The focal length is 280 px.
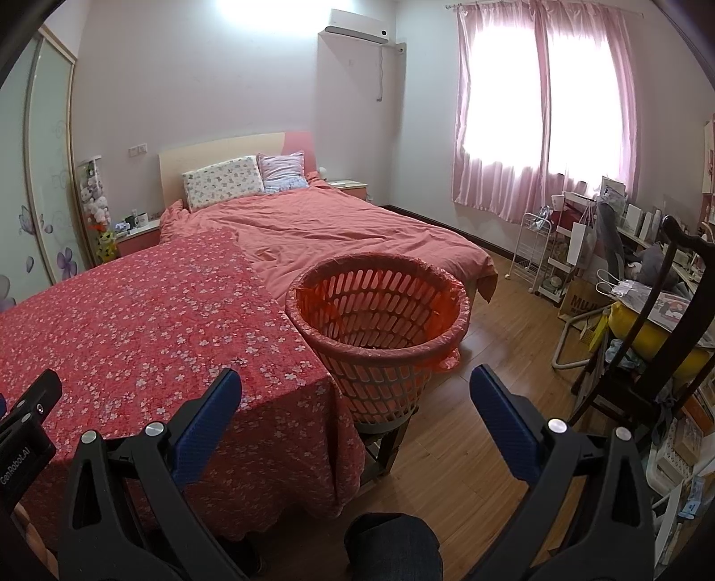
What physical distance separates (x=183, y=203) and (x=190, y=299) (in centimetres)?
198.3

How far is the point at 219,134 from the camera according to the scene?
184.7cm

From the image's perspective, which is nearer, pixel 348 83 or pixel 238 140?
pixel 238 140

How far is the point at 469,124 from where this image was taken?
203.0 centimetres

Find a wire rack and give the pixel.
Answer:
[534,250]

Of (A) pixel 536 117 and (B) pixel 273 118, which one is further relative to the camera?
(B) pixel 273 118

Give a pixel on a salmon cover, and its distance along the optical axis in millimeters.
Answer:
[340,228], 1364 millimeters

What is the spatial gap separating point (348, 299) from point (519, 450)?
18.12 inches

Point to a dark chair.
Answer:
[670, 322]

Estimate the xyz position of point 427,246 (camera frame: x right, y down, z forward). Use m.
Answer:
(0.294, -0.191, 1.149)

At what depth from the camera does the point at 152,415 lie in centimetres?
18.1

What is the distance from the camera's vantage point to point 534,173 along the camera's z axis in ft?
5.498

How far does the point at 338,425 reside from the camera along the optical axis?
273 mm

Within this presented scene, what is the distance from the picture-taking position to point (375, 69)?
2310 millimetres

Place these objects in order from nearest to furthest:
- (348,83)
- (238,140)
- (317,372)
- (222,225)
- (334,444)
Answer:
(317,372), (334,444), (222,225), (238,140), (348,83)

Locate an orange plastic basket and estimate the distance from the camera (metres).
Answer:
(380,322), 0.554 metres

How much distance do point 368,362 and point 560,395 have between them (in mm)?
1195

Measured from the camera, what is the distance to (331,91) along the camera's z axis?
2205 millimetres

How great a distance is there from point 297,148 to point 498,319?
85.49 inches

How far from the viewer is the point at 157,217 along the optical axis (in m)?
1.805

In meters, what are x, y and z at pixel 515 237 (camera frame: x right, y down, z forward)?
(1.363, -0.473, 2.096)
